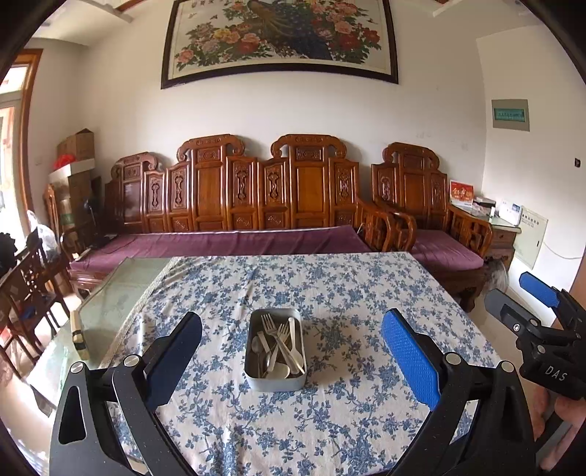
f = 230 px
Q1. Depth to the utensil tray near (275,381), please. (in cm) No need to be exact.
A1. approximately 37 centimeters

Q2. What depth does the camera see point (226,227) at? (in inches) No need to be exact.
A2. approximately 60 inches

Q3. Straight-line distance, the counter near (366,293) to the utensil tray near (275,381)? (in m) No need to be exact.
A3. approximately 0.43 meters

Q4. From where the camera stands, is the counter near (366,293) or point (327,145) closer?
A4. the counter near (366,293)

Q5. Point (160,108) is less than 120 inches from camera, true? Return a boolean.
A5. true

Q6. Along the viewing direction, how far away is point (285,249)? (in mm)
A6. approximately 1225 millimeters

